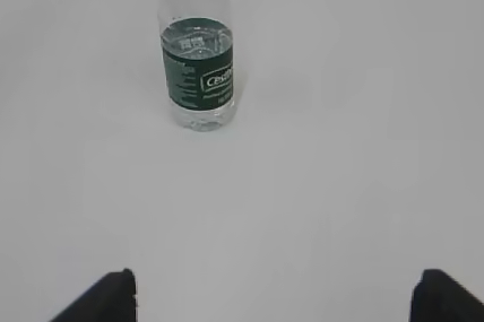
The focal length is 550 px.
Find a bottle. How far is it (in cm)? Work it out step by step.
Pixel: (195, 10)
Endpoints: (160, 29), (230, 24)
Apparent size = sqrt((230 - 160)^2 + (29 - 24)^2) = 70 px
Actual size: about 5.5 cm
Distance from the camera = focal length * actual size / apparent size = 550 * 5.5 / 70 = 43.2 cm
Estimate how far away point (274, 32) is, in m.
0.613
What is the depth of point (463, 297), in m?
0.103
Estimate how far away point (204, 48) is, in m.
0.439
